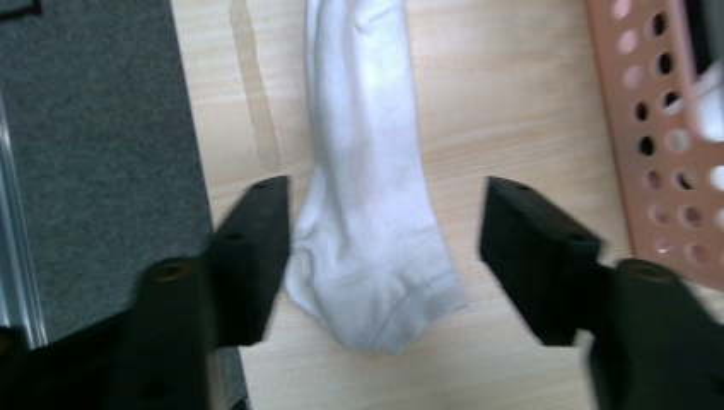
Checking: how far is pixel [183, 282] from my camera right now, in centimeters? 6.8 cm.
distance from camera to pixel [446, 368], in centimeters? 18.3 cm.
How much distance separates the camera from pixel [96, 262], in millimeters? 811 mm.
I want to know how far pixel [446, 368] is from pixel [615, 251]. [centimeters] 10.2 cm.
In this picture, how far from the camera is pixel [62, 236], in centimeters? 80.7 cm.
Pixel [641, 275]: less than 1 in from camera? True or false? False.
